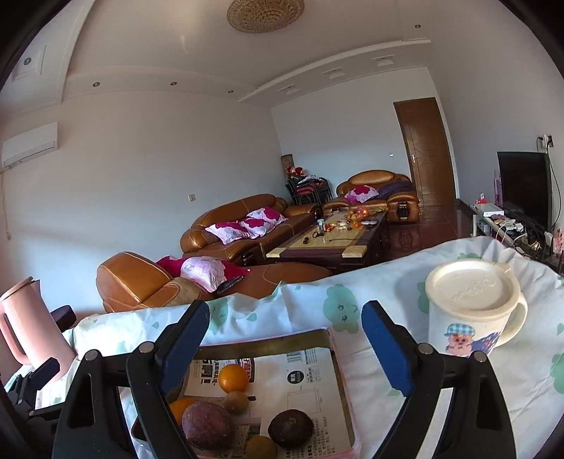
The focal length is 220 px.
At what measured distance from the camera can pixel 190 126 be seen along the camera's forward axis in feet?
8.865

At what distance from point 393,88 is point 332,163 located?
212.7 centimetres

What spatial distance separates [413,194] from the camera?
2.771 meters

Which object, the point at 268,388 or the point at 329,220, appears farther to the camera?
the point at 329,220

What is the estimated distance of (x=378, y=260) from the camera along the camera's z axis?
1752 millimetres

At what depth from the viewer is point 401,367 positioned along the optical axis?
0.063m

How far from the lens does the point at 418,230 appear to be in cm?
267.9

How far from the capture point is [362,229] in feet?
5.734

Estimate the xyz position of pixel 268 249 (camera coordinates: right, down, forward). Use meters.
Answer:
(-0.185, 0.071, 2.455)

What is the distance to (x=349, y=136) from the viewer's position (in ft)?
12.451

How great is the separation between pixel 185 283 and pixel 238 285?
0.410 metres

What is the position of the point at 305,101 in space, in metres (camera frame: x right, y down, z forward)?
(0.444, -3.049, 3.928)

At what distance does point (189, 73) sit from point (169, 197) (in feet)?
6.009

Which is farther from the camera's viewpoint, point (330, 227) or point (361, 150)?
point (361, 150)

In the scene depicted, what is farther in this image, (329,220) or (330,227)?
(329,220)

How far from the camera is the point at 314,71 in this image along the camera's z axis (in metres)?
2.868

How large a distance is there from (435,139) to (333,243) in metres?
3.466

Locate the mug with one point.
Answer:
(469, 318)
